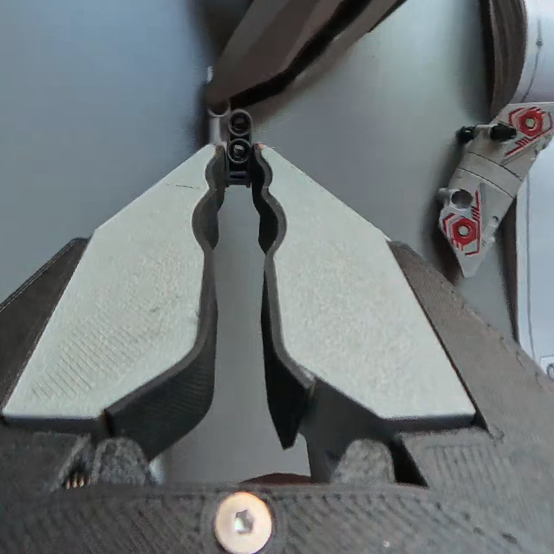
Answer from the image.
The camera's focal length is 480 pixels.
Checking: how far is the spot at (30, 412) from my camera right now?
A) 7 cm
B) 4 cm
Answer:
A)
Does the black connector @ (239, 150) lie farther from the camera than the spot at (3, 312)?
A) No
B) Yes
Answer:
B)
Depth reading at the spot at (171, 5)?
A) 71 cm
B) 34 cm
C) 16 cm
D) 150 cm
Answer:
C)
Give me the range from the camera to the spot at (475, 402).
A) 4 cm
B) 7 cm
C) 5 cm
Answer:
B)
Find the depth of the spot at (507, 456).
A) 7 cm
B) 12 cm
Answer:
A)
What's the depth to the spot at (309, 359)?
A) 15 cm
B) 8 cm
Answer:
B)
